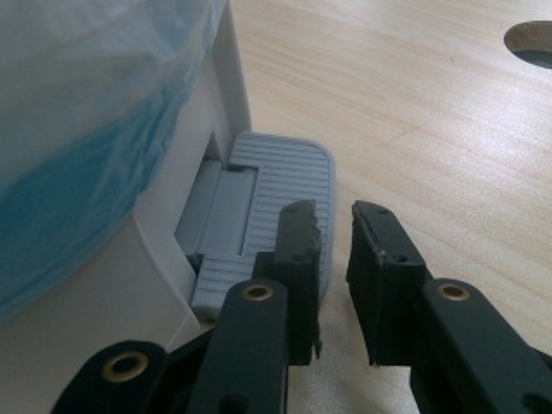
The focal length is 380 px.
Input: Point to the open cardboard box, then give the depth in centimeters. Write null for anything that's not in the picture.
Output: null
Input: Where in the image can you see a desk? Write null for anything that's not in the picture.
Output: 466,147
